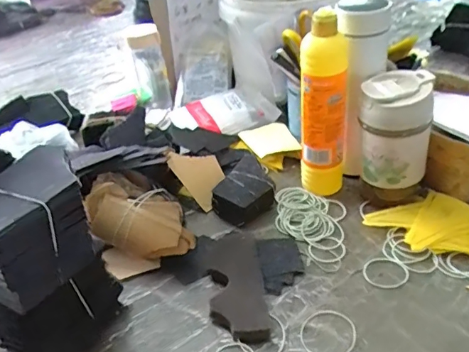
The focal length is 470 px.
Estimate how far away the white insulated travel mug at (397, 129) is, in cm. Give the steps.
Endpoints: (399, 70), (392, 189)
Physical size ~ 14.4 cm
Apparent size = sqrt((399 - 392)**2 + (189 - 70)**2) = 119 px
Depth = focal length * physical size / apparent size = 470 * 14.4 / 119 = 56.9 cm
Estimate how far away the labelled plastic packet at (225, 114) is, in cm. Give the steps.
Endpoints: (177, 127), (268, 100)
Physical size ~ 16.3 cm
Apparent size = sqrt((268 - 177)**2 + (127 - 100)**2) = 95 px
Depth = focal length * physical size / apparent size = 470 * 16.3 / 95 = 80.6 cm
